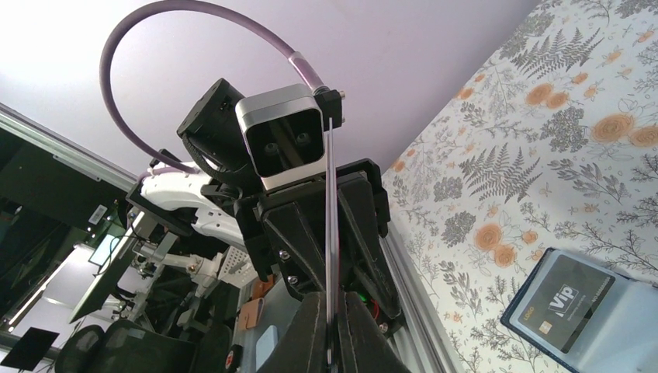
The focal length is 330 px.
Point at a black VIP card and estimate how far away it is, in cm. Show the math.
Position in the image: (574, 287)
Edge pixels: (542, 338), (588, 266)
Size in pixels = sqrt((588 - 542)^2 + (338 - 266)^2) = 85 px
Actual size ≈ 8.5 cm
Depth = focal length * actual size / size in pixels = 330 * 8.5 / 85 = 33.0 cm
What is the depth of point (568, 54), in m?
0.52
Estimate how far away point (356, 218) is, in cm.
19.2
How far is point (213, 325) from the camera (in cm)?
210.3
